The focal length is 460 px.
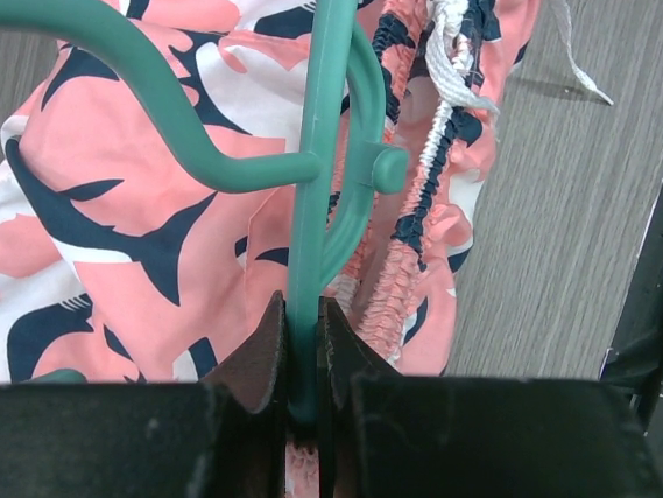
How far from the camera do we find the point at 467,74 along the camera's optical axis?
148 mm

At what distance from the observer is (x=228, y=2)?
0.262 m

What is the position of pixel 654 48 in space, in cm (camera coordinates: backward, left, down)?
(-23.7, -16.6, -10.3)

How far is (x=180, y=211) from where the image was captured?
232 millimetres

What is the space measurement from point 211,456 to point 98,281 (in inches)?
8.58

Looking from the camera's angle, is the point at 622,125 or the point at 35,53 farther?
the point at 35,53

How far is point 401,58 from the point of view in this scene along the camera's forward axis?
15.0cm

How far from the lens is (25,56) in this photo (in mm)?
307

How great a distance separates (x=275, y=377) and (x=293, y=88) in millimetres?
188

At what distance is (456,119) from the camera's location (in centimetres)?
15.0

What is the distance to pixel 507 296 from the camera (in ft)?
0.833

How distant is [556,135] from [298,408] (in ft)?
0.671

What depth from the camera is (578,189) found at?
0.246 metres

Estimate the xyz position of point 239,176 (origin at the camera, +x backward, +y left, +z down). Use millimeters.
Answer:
(-105, 21, -17)

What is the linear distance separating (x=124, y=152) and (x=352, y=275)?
0.155m

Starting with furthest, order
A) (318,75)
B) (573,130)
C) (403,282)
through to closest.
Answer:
(573,130) → (403,282) → (318,75)

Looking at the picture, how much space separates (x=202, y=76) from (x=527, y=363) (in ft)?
0.761

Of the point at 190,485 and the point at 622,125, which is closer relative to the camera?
the point at 190,485

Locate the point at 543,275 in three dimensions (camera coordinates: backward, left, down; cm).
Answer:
(-25.0, -11.5, 1.5)

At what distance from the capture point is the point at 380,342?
0.148m

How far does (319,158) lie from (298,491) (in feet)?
0.309

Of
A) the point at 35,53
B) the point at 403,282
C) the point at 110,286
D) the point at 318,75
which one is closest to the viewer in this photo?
the point at 318,75

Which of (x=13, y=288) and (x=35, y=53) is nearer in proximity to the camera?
(x=13, y=288)
